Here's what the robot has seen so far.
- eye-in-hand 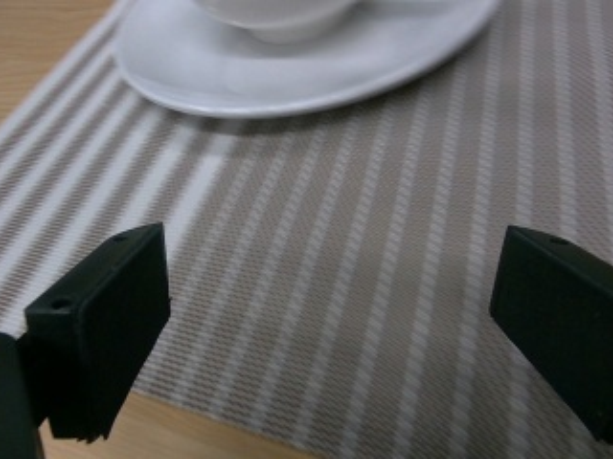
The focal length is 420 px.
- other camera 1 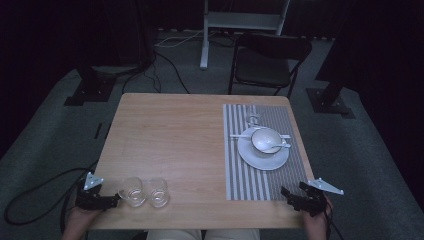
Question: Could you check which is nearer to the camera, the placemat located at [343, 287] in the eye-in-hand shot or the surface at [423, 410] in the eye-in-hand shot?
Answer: the surface at [423, 410] in the eye-in-hand shot

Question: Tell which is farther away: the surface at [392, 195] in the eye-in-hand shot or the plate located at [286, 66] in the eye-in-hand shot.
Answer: the plate located at [286, 66] in the eye-in-hand shot

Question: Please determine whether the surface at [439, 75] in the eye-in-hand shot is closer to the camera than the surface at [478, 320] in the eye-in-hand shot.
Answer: no

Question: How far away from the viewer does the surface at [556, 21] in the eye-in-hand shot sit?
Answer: 18.6cm

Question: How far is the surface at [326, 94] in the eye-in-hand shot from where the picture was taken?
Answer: 16.1cm

